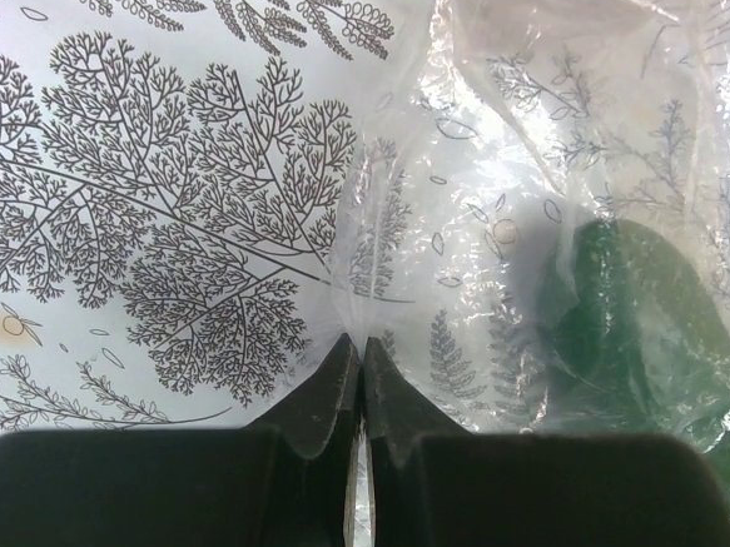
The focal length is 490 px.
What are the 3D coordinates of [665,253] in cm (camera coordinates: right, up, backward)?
(8.7, 0.6, -14.1)

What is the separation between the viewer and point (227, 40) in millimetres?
128

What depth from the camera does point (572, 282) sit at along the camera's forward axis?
0.475ft

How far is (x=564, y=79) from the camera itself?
127 millimetres

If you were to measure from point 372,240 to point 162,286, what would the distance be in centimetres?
6.6

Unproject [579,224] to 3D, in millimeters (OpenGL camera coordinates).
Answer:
(61, 14, -139)

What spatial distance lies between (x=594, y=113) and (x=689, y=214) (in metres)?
0.041

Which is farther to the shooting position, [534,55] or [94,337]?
[94,337]

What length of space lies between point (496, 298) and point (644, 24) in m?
0.080

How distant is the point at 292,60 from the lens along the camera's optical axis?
0.129 m

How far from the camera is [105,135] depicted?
0.449ft

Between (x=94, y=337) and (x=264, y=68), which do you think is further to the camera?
(x=94, y=337)

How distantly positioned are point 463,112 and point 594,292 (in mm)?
65

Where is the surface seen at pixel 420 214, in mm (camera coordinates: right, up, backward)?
(16, 17, -142)

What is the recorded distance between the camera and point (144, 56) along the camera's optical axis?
0.426 feet

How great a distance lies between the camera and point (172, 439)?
0.033m

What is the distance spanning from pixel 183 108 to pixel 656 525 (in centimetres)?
13.8

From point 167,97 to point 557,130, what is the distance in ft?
0.345

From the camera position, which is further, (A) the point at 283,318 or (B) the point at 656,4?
(A) the point at 283,318

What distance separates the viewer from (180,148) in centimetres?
13.7

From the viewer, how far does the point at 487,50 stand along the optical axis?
0.414 feet
